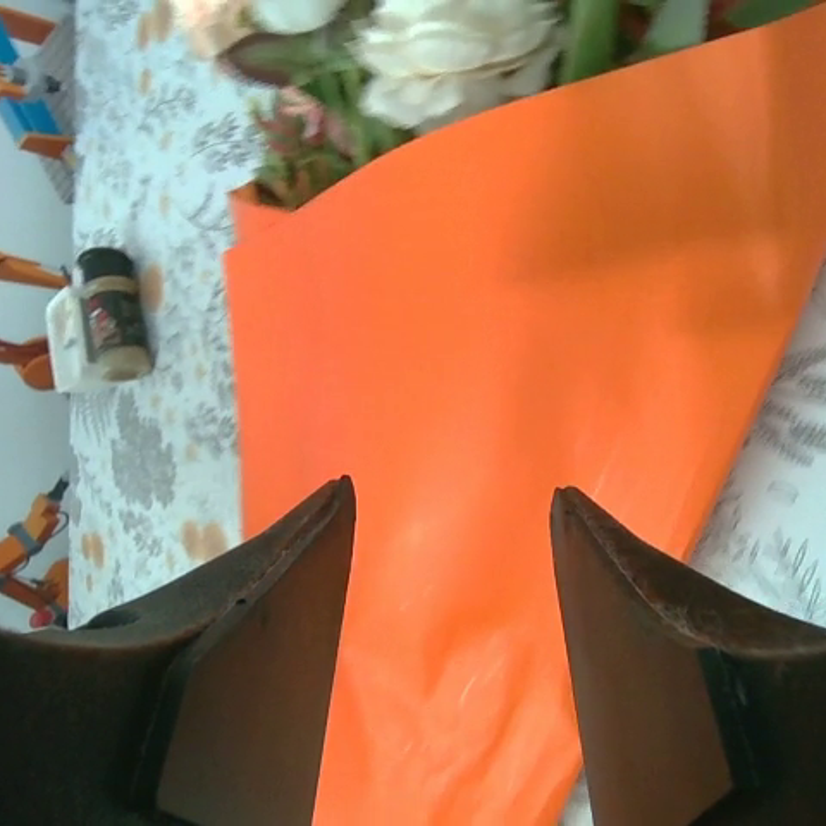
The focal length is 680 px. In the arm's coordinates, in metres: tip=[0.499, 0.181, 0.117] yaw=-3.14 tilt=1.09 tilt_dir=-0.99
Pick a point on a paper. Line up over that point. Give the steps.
Paper: at (558, 345)
Going straight down, the gripper lands at: (645, 468)
Offset right in the picture ~ -0.022 m
Offset up in the picture ~ 0.038 m
Picture right, in the arm's axes = (cos(yaw), sin(yaw)) = (cos(-3.14), sin(-3.14)) = (-1.000, -0.002)
Picture up, in the arm's axes = (-sin(yaw), cos(yaw)) = (0.002, -1.000)
Move = offset right * picture right + offset up * picture up = -0.022 * (-1.000, -0.002) + 0.038 * (0.002, -1.000) = (0.022, -0.038) m
Target = tip + move = (0.499, 0.181) + (0.022, -0.038) = (0.521, 0.143) m
Distance to move = sqrt(0.022**2 + (-0.038)**2) = 0.044 m
Lined up before the move (within 0.02 m)? 0.044 >= 0.02, so no
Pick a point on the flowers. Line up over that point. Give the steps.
Flowers: at (422, 35)
Going straight down, the gripper lands at: (645, 468)
Offset right in the picture ~ -0.045 m
Offset up in the picture ~ 0.128 m
Picture right, in the arm's axes = (cos(yaw), sin(yaw)) = (cos(-3.14), sin(-3.14)) = (-1.000, -0.002)
Picture up, in the arm's axes = (-sin(yaw), cos(yaw)) = (0.002, -1.000)
Move = offset right * picture right + offset up * picture up = -0.045 * (-1.000, -0.002) + 0.128 * (0.002, -1.000) = (0.045, -0.128) m
Target = tip + move = (0.499, 0.181) + (0.045, -0.128) = (0.544, 0.053) m
Distance to move = sqrt(0.045**2 + (-0.128)**2) = 0.136 m
Lined up before the move (within 0.02 m)? 0.136 >= 0.02, so no
